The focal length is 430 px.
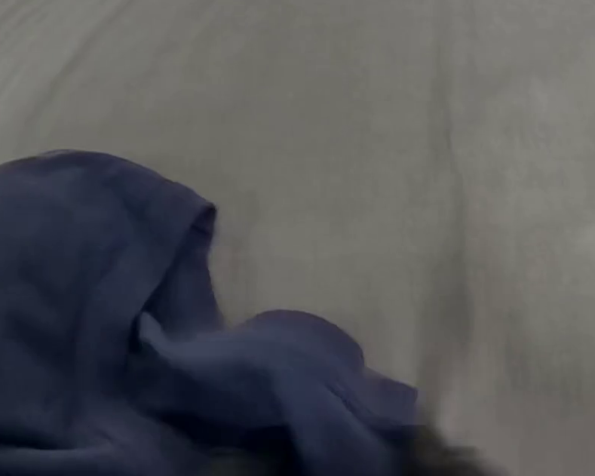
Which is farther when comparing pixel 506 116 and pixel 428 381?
pixel 506 116

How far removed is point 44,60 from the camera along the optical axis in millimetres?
266

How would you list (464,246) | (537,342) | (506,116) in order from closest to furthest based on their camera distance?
1. (537,342)
2. (464,246)
3. (506,116)

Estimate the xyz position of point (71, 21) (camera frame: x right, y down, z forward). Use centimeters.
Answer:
(-19.5, -17.9, 30.2)

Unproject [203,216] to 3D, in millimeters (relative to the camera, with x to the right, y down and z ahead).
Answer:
(-34, -8, 154)

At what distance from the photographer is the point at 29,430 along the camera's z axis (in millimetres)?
105

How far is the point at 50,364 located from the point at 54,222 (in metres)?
0.05

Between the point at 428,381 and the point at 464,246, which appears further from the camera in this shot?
the point at 464,246

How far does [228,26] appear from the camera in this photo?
238 mm

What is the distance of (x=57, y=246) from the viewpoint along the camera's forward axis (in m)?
0.13

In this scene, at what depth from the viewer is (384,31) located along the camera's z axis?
0.694 feet

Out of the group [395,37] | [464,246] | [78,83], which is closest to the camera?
[464,246]

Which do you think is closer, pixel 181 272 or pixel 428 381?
pixel 428 381

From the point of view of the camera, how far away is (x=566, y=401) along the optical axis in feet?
0.33

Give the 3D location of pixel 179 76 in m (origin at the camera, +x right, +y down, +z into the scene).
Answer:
(-0.065, -0.085, 0.214)

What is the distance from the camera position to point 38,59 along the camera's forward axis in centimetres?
27.0

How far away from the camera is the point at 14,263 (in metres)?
0.12

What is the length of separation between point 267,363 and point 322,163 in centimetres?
8.6

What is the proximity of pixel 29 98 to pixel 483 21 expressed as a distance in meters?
0.28

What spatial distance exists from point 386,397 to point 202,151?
123mm

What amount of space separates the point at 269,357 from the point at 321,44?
170 mm

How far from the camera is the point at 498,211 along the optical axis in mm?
138
